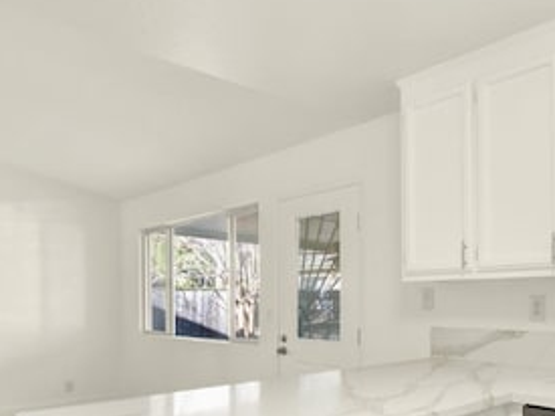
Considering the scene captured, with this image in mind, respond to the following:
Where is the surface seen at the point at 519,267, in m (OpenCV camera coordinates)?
(1.00, 0.24, 2.10)

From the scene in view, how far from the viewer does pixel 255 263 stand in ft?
15.0

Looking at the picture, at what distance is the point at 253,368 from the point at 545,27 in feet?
10.7

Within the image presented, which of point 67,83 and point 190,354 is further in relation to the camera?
point 190,354

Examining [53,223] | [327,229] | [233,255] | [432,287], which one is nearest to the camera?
[432,287]

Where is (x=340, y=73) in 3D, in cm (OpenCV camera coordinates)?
(34, -66, 287)

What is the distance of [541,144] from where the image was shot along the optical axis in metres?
2.09

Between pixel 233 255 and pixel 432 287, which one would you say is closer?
pixel 432 287

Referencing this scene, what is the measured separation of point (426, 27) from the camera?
2.32 meters

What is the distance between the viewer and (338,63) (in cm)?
277

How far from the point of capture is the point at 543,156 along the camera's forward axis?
6.81ft

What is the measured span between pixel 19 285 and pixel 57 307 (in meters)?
0.41

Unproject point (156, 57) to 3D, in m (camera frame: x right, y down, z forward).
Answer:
(-0.55, -0.72, 3.08)

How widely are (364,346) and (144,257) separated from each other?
140 inches

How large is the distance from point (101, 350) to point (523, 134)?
17.8 feet

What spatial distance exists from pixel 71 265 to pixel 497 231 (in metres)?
5.14

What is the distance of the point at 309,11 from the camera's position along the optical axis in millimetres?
2377

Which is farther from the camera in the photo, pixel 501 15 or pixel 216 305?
pixel 216 305

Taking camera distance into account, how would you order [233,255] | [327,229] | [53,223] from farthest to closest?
1. [53,223]
2. [233,255]
3. [327,229]

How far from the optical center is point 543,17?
212cm

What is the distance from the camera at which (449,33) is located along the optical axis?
2329 mm

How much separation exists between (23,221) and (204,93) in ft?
11.1

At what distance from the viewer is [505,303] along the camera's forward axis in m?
2.49
